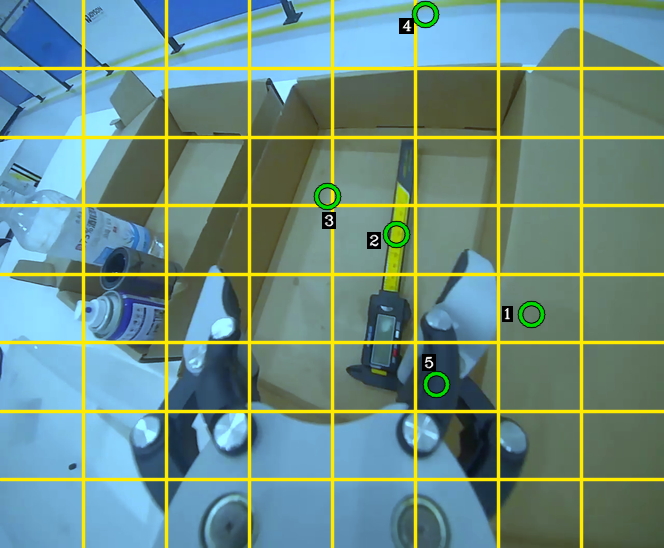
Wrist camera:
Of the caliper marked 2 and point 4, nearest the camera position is the caliper marked 2.
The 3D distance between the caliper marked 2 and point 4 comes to 2050 millimeters.
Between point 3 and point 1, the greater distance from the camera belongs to point 3.
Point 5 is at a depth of 70 millimeters.
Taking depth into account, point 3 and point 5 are 240 millimeters apart.
